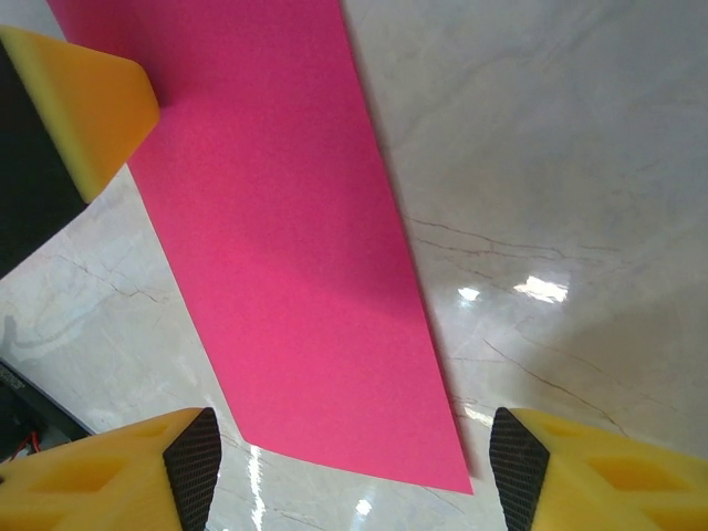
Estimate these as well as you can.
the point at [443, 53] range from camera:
0.078 meters.
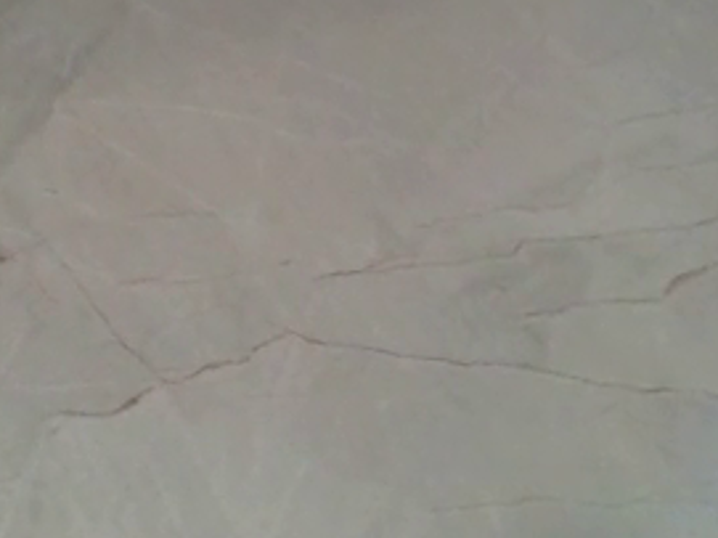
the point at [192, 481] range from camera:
0.271 meters.
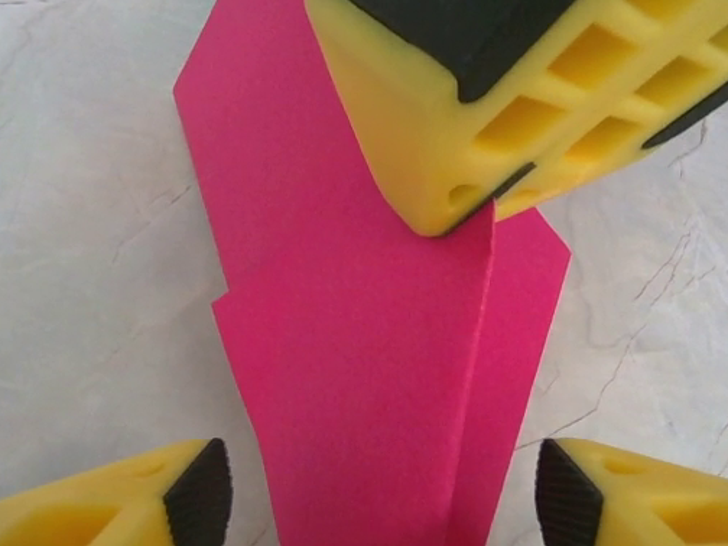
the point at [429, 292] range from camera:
0.097 meters.
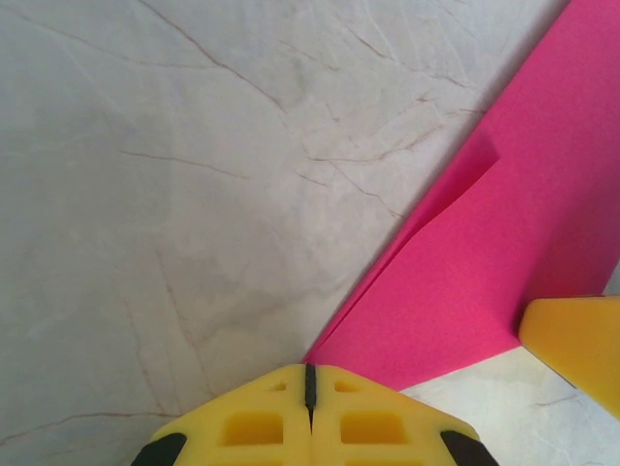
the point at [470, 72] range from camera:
0.107 meters.
